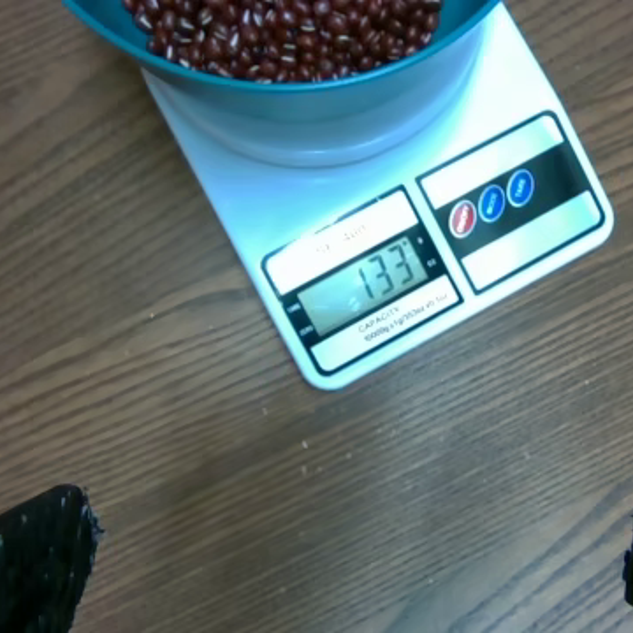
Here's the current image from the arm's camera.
Prompt: Give me the side offset to the white scale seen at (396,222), measured from the fingertips. Give it in inches.
Response: right 0.4

Prompt: Would a 3 inches advance of the TCP along its approach vector fall short of the display seen at (384,273)?
Response: yep

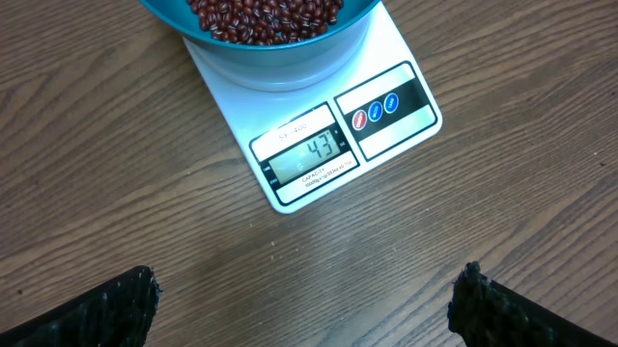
Prompt: Give me the side offset to the blue bowl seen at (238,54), measured from the fingertips. Give it in inches.
Response: left 1.5

Prompt: Would a 7 inches advance of the TCP along its approach vector fall short of the blue bowl?
Response: nope

